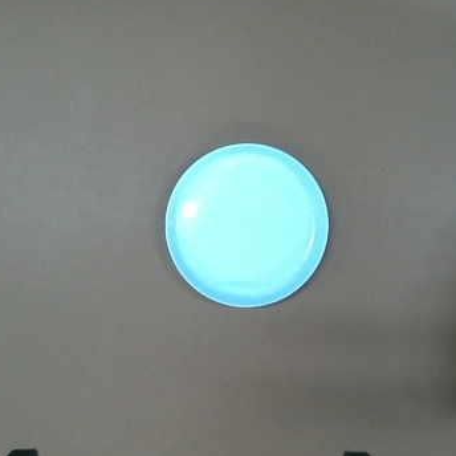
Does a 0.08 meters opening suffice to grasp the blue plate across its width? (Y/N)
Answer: N
